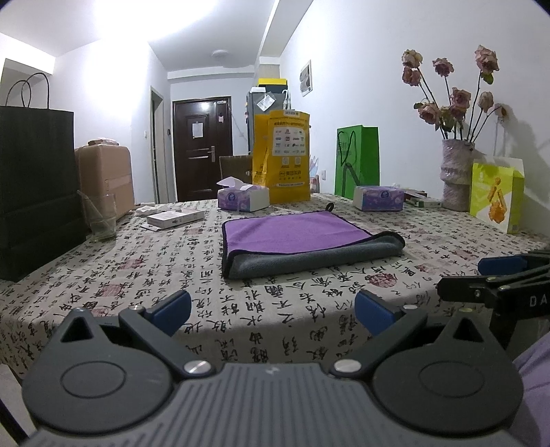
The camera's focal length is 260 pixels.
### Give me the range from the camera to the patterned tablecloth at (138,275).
About 343 mm.

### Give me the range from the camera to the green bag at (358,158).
About 835 mm.

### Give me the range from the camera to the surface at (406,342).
About 71 mm.

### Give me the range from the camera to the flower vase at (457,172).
About 656 mm.

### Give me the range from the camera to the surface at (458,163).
About 646 mm.

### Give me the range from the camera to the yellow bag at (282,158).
About 782 mm.

